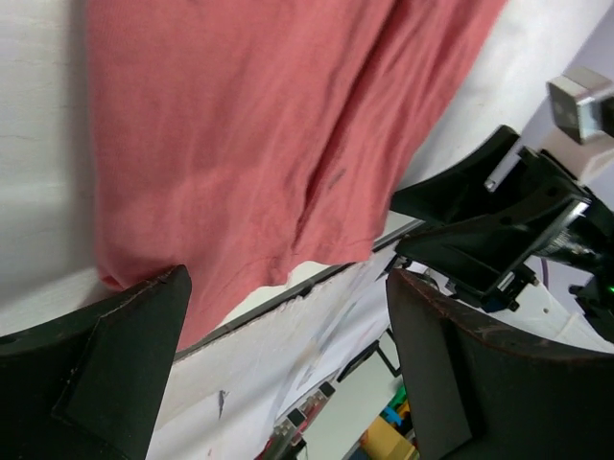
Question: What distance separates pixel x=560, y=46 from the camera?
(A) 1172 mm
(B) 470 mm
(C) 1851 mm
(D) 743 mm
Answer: (B)

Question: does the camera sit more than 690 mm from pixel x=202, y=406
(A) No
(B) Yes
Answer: (A)

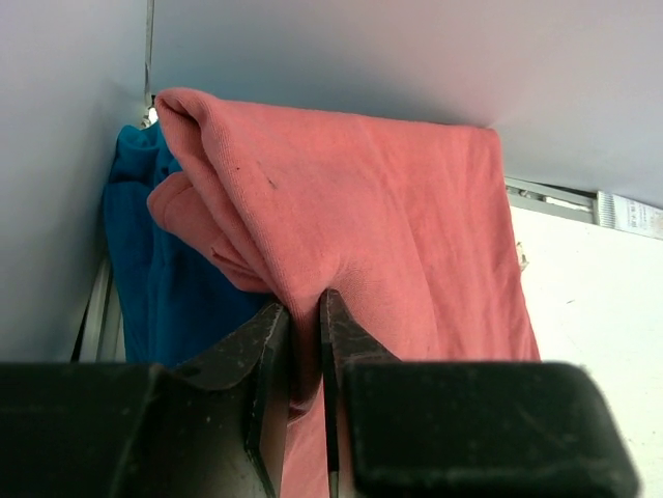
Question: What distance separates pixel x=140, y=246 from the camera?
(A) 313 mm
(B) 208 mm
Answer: (B)

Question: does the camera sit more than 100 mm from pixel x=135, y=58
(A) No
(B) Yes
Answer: (B)

